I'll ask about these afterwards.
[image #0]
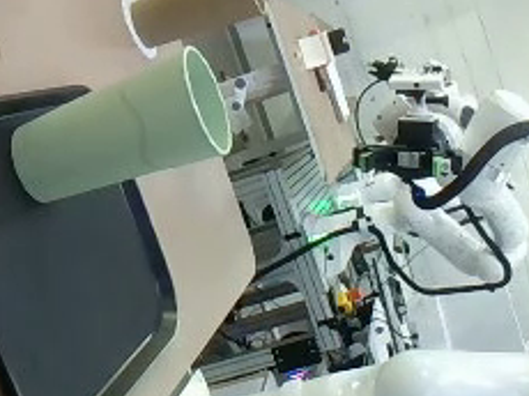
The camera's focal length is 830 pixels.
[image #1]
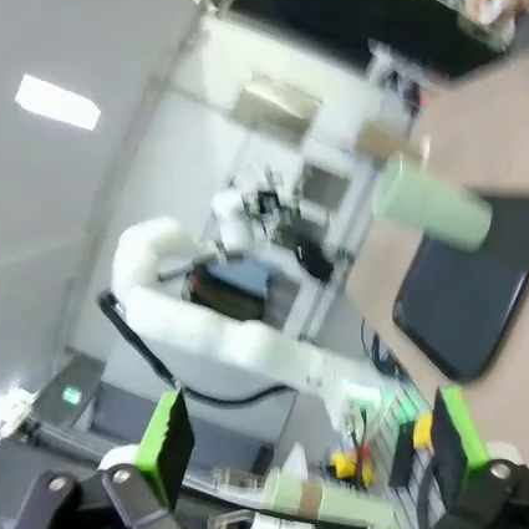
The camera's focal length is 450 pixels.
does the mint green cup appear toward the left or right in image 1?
right

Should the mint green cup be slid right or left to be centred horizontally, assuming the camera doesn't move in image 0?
right

